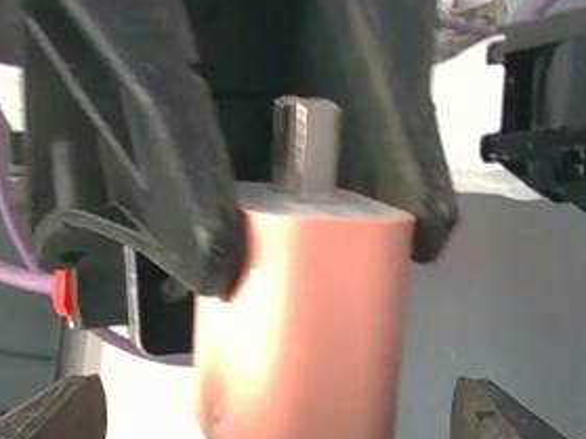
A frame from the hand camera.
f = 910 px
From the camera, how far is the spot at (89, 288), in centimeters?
28.1 cm
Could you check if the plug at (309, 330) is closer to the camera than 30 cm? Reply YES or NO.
YES
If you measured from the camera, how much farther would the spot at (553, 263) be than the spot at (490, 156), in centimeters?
20.8 cm
